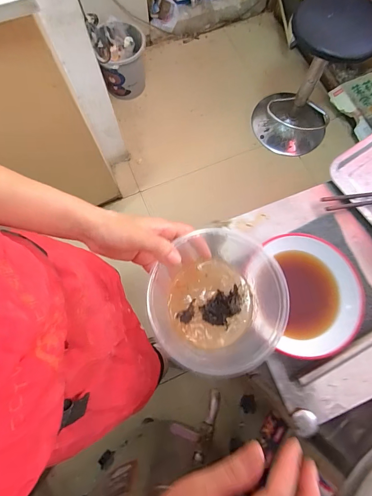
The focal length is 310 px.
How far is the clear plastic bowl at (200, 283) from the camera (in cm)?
36.3
